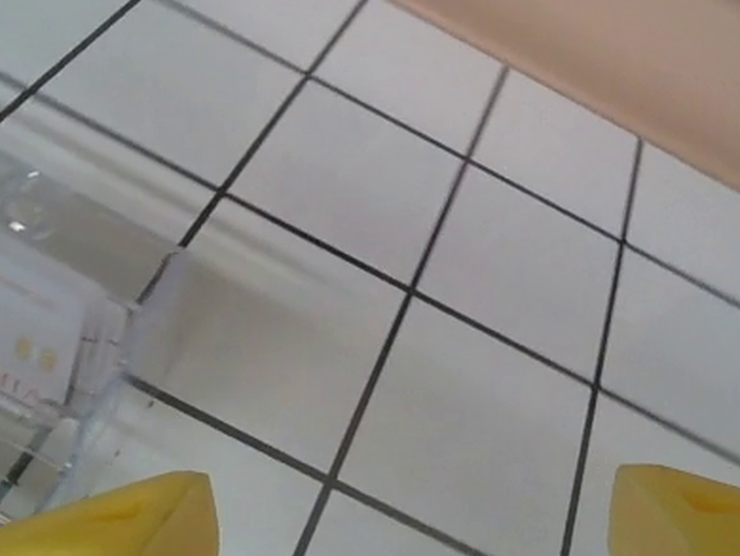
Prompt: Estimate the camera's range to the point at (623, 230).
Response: 42.3 cm

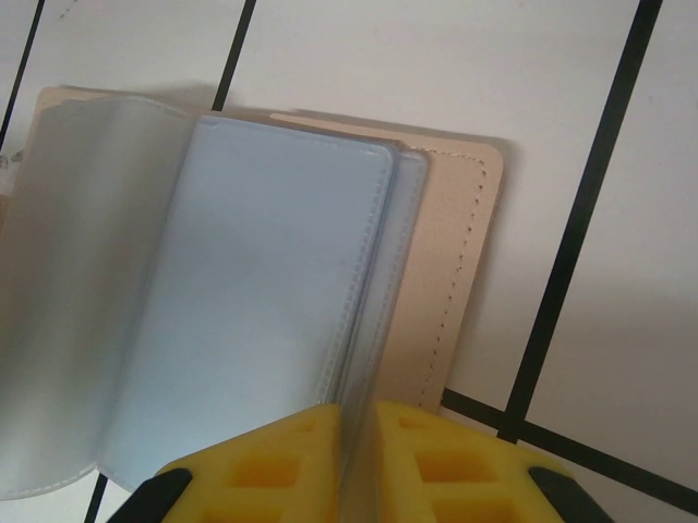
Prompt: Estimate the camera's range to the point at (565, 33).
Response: 8.9 cm

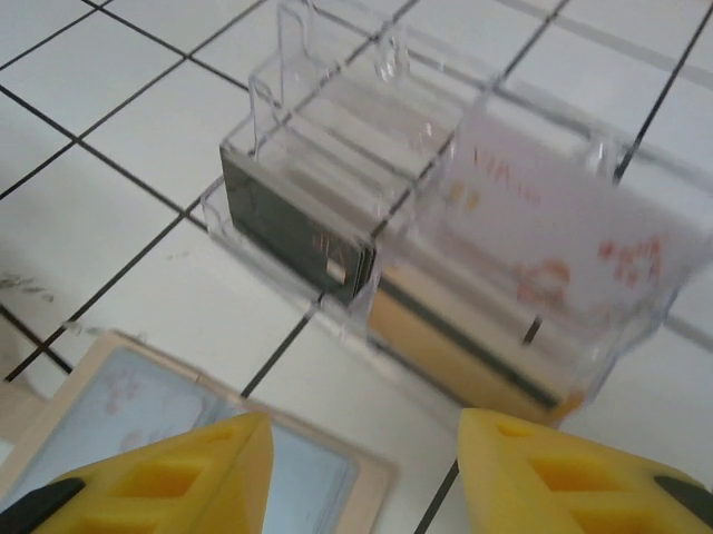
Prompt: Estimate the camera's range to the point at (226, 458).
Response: 7.0 cm

